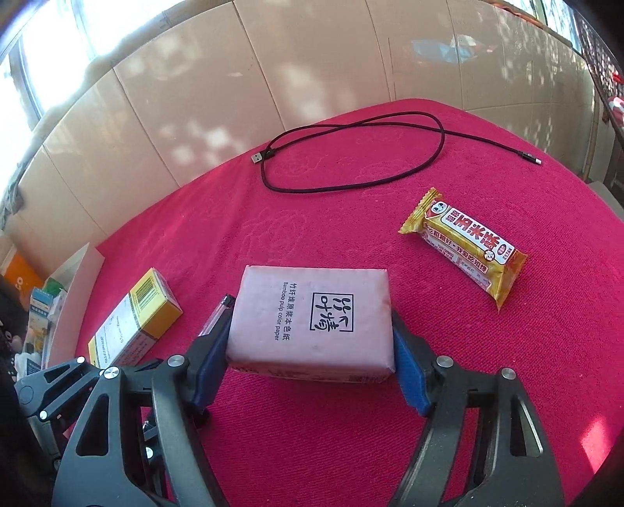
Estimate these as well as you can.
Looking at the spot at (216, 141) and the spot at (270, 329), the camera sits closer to the spot at (270, 329).
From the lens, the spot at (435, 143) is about 0.216 m away.
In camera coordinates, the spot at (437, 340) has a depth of 0.105 m.
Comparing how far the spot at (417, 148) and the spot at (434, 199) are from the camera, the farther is the spot at (417, 148).
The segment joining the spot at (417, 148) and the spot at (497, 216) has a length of 0.120 m.
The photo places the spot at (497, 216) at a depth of 0.136 m.
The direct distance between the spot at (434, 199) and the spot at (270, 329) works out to 0.122 m.
